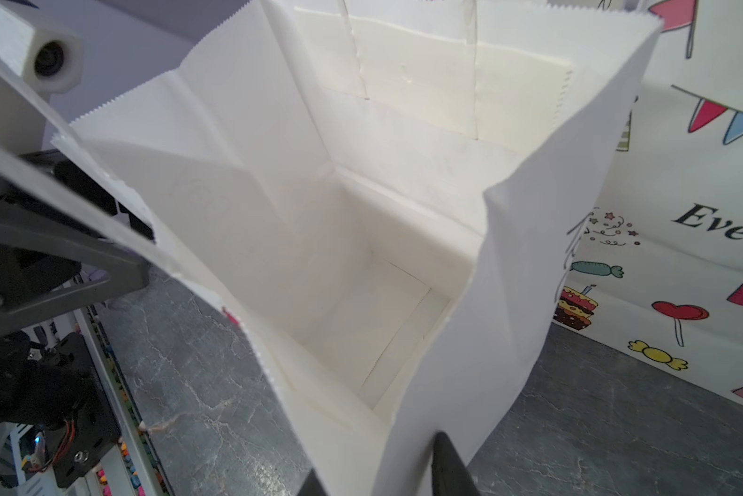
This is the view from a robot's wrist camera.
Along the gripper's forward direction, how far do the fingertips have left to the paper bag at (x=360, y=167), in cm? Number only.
18
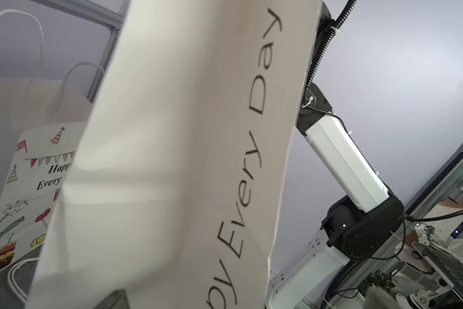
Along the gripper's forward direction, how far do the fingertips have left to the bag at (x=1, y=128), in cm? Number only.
26
